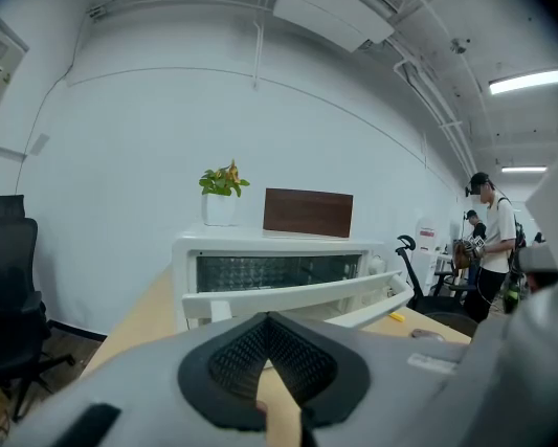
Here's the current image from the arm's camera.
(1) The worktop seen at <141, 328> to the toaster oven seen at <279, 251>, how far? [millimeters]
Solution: ~415 millimeters.
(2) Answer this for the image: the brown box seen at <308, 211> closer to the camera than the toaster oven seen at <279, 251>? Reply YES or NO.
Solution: NO.
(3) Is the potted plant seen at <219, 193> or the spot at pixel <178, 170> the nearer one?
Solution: The potted plant seen at <219, 193>.
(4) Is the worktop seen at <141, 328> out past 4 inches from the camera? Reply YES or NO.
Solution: YES.
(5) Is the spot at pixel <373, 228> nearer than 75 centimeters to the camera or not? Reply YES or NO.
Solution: NO.
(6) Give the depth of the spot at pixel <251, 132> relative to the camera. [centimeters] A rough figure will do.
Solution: ~99 centimeters.
